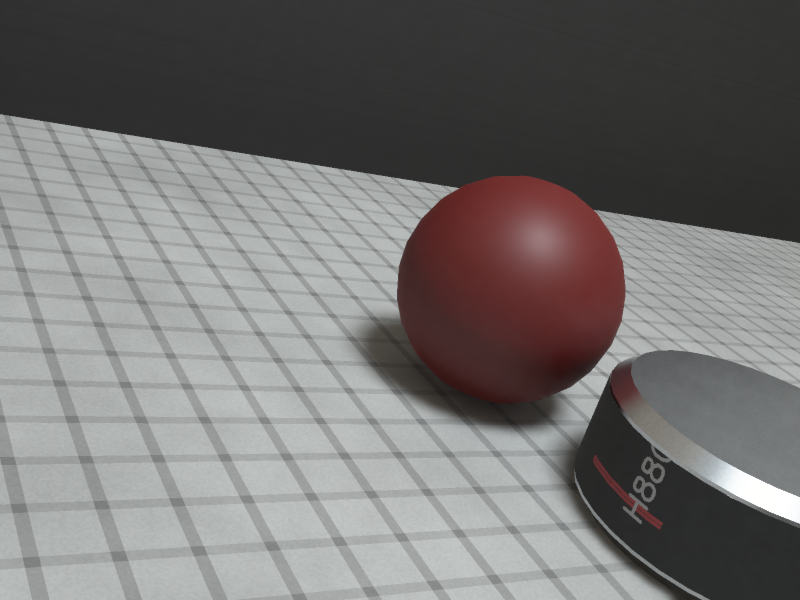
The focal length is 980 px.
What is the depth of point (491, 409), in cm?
29.1
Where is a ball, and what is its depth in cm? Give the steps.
Location: (511, 289)
Endpoints: (397, 290), (625, 290)
Size in pixels = 625 - 397 = 228 px
Actual size ≈ 6.4 cm
Depth = focal length · actual size / size in pixels = 980 · 6.4 / 228 = 27.5 cm
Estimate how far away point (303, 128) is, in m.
0.580
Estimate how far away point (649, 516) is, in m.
0.229
